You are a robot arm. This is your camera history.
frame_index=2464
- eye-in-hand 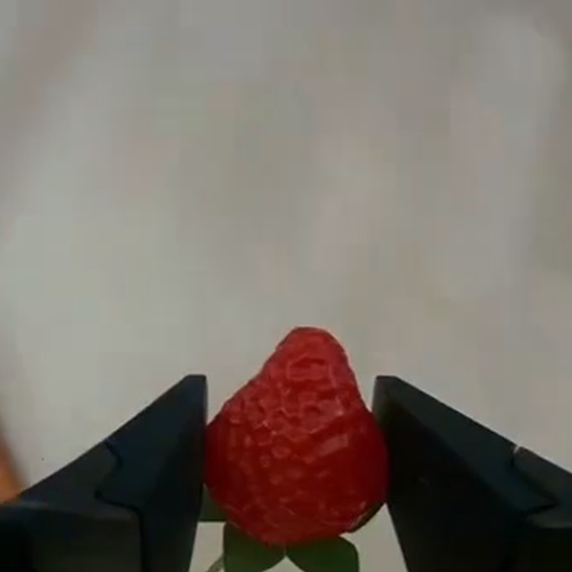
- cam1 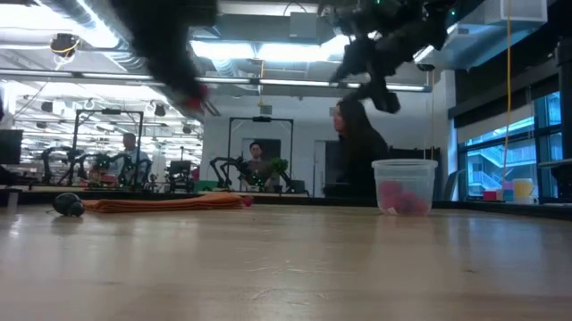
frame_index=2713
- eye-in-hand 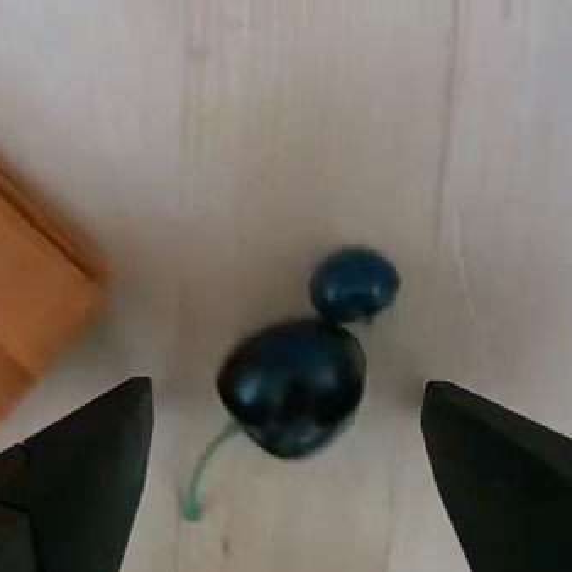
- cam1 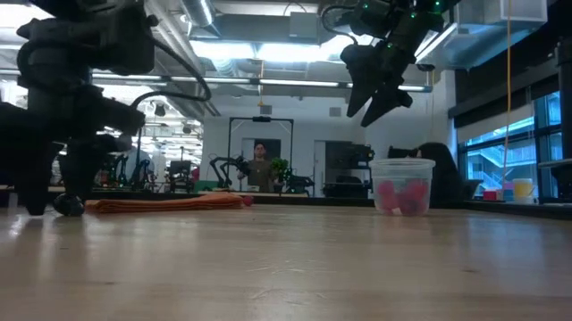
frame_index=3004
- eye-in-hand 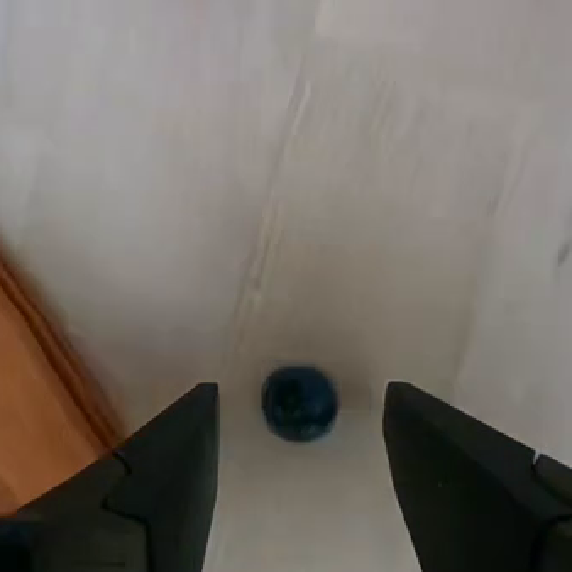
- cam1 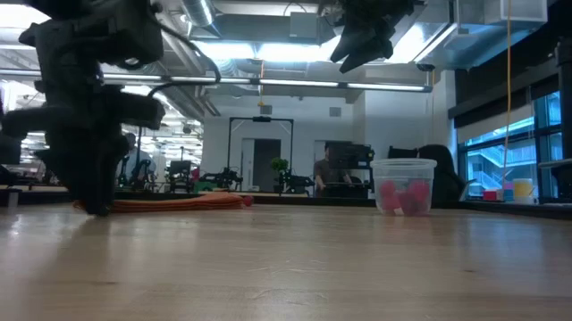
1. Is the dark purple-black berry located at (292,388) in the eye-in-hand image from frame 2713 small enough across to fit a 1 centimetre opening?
No.
